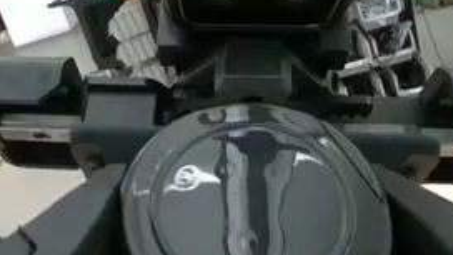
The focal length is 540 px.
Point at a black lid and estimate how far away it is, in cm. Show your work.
Pixel: (257, 214)
Opposite edges: (126, 242), (385, 206)
Apparent span = √((385 - 126)² + (242 - 206)²) = 261 px
True span ≈ 4.1 cm
Depth = focal length × true span / apparent span = 540 × 4.1 / 261 = 8.5 cm
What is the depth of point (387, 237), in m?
0.082
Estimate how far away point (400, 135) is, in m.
0.149
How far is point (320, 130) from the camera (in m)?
0.093
